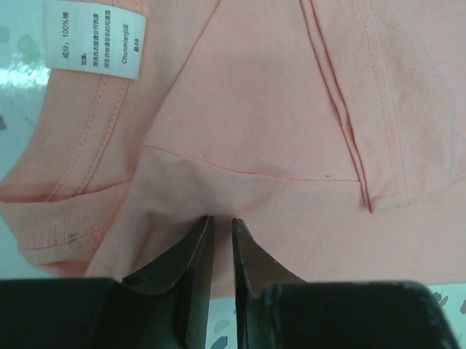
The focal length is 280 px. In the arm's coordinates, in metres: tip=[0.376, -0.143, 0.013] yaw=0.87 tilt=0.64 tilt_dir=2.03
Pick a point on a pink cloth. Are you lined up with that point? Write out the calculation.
Pink cloth: pixel (306, 119)
Where the gripper would land if it went straight down: (220, 221)
Offset right in the image ~ 0.046 m
Offset up in the image ~ 0.054 m
Image right, in the arm's axes = (cos(yaw), sin(yaw)) = (cos(0.87), sin(0.87)) = (0.645, 0.764)
Image up, in the arm's axes = (-sin(yaw), cos(yaw)) = (-0.764, 0.645)
Move = offset right * image right + offset up * image up = 0.046 * (0.645, 0.764) + 0.054 * (-0.764, 0.645) = (-0.012, 0.070) m
New position = tip + move = (0.376, -0.143) + (-0.012, 0.070) = (0.364, -0.073) m
Distance to move = sqrt((-0.012)**2 + 0.070**2) = 0.071 m
Lined up (within 0.02 m)? 0.071 >= 0.02, so no
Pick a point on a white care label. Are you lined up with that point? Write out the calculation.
White care label: pixel (92, 38)
Where the gripper would land if it went straight down: (220, 221)
Offset right in the image ~ -0.053 m
Offset up in the image ~ 0.086 m
Image right, in the arm's axes = (cos(yaw), sin(yaw)) = (cos(0.87), sin(0.87)) = (0.645, 0.764)
Image up, in the arm's axes = (-sin(yaw), cos(yaw)) = (-0.764, 0.645)
Move = offset right * image right + offset up * image up = -0.053 * (0.645, 0.764) + 0.086 * (-0.764, 0.645) = (-0.100, 0.015) m
New position = tip + move = (0.376, -0.143) + (-0.100, 0.015) = (0.276, -0.128) m
Distance to move = sqrt((-0.100)**2 + 0.015**2) = 0.101 m
Lined up (within 0.02 m)? 0.101 >= 0.02, so no
